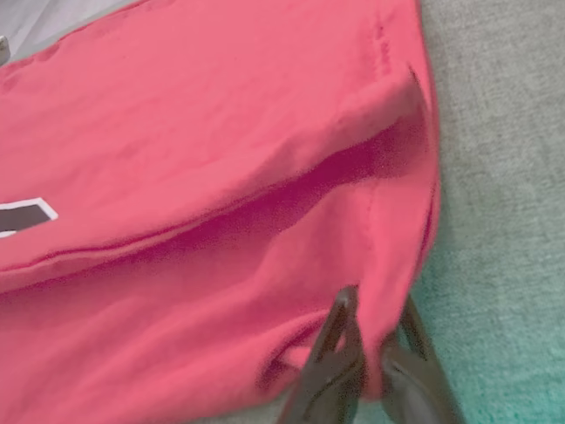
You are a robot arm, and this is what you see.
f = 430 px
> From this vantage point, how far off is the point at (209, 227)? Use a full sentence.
The range from the camera to the point at (209, 227) is 0.128 metres.
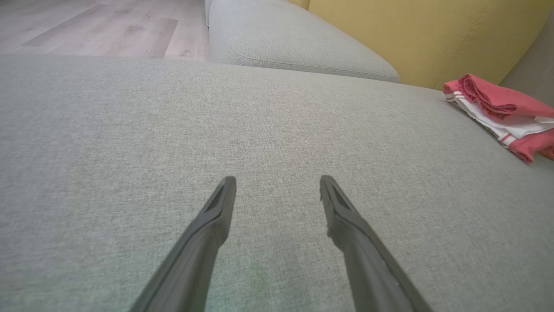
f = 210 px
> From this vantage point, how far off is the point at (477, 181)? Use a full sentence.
The range from the camera to the point at (477, 181) is 0.215 metres.
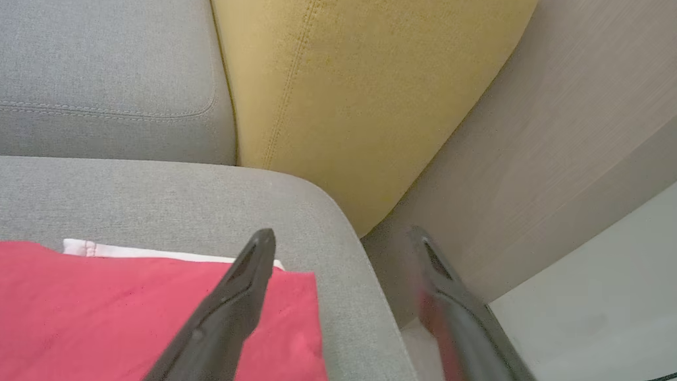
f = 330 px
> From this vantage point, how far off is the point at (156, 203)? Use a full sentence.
The range from the camera to the point at (156, 203) is 0.281 metres.
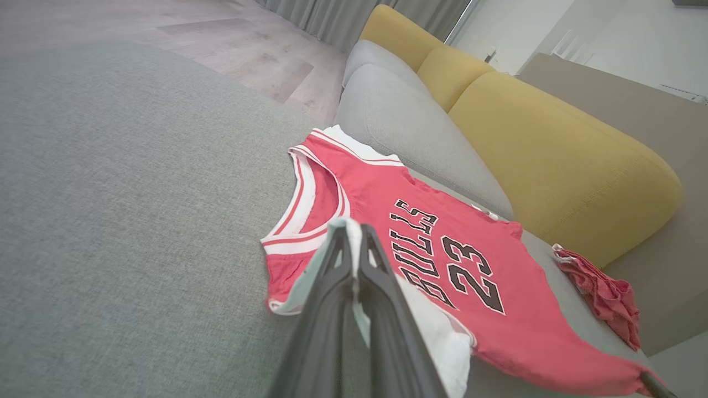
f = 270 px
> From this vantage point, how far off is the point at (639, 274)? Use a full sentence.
The range from the camera to the point at (639, 274) is 0.747 metres.
